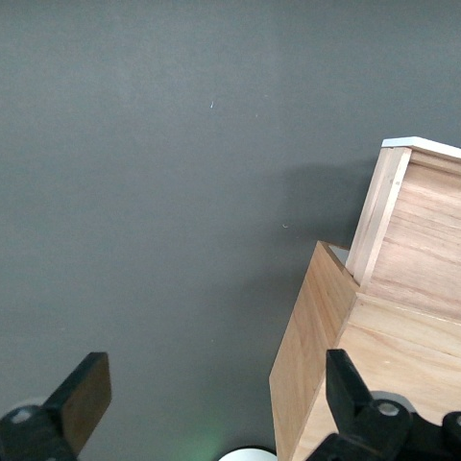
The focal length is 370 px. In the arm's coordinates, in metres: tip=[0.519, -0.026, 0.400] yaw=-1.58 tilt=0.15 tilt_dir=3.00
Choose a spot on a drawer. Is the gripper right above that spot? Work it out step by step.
Drawer: pixel (451, 250)
Spot straight below the gripper: (241, 213)
Error right in the image: about 0.259 m
Error up in the image: about -0.030 m
Image right, in the arm's axes = (cos(yaw), sin(yaw)) = (cos(-1.58), sin(-1.58)) = (-0.009, -1.000)
Image up, in the arm's axes = (-sin(yaw), cos(yaw)) = (1.000, -0.009)
Move = error right * image right + error up * image up = 0.259 * (-0.009, -1.000) + (-0.030) * (1.000, -0.009) = (-0.032, -0.259) m
New position = tip + move = (0.519, -0.026) + (-0.032, -0.259) = (0.487, -0.285) m
Distance to move = sqrt((-0.032)^2 + (-0.259)^2) = 0.261 m
Lined up (within 0.02 m)? 0.261 >= 0.02, so no
